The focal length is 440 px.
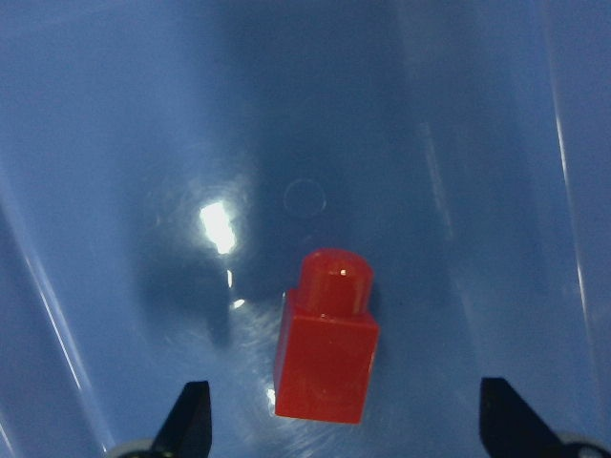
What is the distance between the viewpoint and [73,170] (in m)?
0.164

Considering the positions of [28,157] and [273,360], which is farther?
[273,360]

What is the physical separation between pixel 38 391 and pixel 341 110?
154 mm

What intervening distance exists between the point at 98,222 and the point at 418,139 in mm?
128

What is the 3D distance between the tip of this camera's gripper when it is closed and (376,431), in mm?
50

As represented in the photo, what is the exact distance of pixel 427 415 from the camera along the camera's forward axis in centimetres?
19.6

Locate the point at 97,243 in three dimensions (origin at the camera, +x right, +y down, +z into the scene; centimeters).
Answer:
(-8.0, 0.5, 16.9)

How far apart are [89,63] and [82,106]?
0.050 ft

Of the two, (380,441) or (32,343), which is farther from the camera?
(380,441)

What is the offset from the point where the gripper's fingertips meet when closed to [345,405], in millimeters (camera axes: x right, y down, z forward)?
(0, 3, -7)

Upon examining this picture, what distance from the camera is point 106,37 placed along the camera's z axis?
15.7 centimetres

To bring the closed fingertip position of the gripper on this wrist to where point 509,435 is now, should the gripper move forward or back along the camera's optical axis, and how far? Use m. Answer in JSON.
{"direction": "back", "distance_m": 0.037}

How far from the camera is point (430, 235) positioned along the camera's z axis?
0.183m

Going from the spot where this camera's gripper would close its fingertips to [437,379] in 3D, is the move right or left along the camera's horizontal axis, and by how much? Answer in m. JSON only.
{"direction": "right", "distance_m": 0.044}

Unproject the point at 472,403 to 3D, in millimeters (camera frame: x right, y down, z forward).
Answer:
(73, 77, 197)

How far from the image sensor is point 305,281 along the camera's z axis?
0.524ft

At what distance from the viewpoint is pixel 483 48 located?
17.1 centimetres

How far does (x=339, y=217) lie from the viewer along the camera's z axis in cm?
17.8

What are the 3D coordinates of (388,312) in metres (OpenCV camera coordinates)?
(0.034, 0.034, 0.186)

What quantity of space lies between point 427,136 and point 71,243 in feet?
0.472

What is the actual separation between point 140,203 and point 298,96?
72 millimetres

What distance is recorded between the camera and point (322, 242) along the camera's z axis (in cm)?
17.9

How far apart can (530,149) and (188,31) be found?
0.141 meters

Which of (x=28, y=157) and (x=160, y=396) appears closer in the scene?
(x=28, y=157)

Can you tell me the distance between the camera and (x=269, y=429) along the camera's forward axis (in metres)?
0.190
